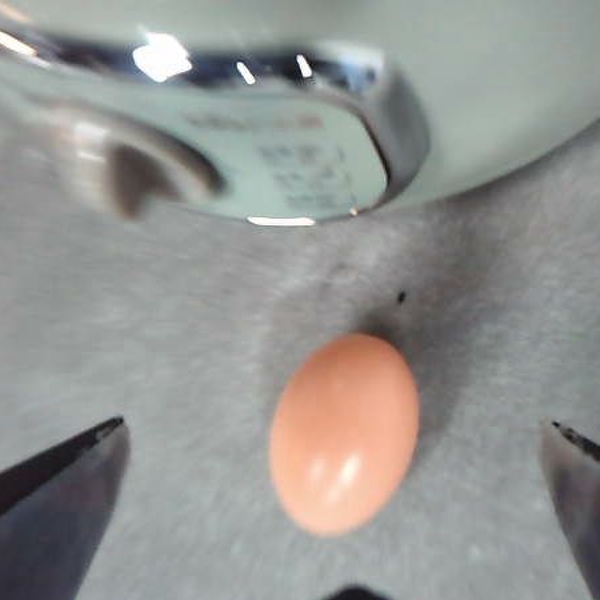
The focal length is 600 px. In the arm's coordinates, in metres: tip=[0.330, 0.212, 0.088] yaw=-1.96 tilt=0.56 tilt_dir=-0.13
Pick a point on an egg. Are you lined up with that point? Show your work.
Egg: at (343, 430)
Where the gripper would land: (366, 432)
Error right in the image ≈ -0.006 m
Error up in the image ≈ 0.001 m
Image right, in the arm's axes = (cos(yaw), sin(yaw)) = (cos(-1.96), sin(-1.96)) = (-0.379, -0.925)
Image up, in the arm's axes = (-sin(yaw), cos(yaw)) = (0.925, -0.379)
Move = error right · image right + error up · image up = -0.006 · (-0.379, -0.925) + 0.001 · (0.925, -0.379) = (0.003, 0.005) m
Target = tip + move = (0.330, 0.212) + (0.003, 0.005) = (0.333, 0.217) m
Length of the move = √(0.003² + 0.005²) = 0.006 m
Lined up (within 0.02 m)? 0.006 < 0.02, so yes
